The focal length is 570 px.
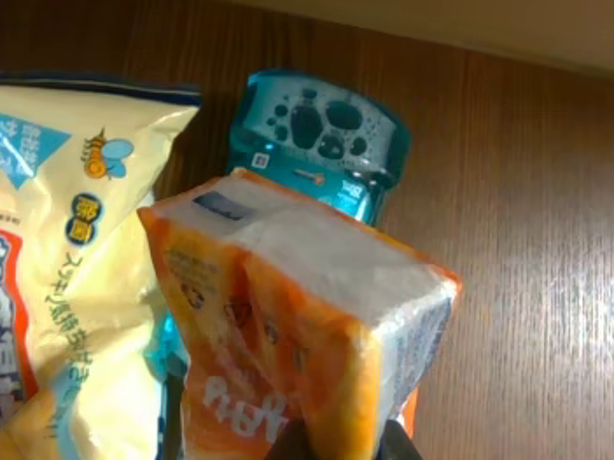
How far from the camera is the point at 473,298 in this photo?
27.3 centimetres

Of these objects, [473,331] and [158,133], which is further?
[473,331]

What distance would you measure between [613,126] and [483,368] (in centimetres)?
15.7

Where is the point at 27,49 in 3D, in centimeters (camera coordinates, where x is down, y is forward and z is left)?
(-8.4, 27.4, 13.1)

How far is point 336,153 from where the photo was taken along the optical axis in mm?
238

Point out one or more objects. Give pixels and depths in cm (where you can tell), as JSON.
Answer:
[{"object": "orange pack", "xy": [312, 306]}, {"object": "teal bottle", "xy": [313, 128], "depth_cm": 23.9}]

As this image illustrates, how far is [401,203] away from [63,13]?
0.19m

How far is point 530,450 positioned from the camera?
26.0 cm

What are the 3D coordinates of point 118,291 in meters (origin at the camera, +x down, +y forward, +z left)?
(0.023, 0.216, 0.070)

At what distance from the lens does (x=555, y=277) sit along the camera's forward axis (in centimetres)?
28.2

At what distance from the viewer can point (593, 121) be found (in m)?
0.31

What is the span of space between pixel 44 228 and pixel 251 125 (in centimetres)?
8.9

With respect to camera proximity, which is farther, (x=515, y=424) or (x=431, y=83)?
(x=431, y=83)

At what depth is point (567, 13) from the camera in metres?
0.27

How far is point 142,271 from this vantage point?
0.22m

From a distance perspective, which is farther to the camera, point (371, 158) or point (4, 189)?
point (371, 158)

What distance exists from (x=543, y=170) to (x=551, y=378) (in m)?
0.11

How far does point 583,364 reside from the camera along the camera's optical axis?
273 mm
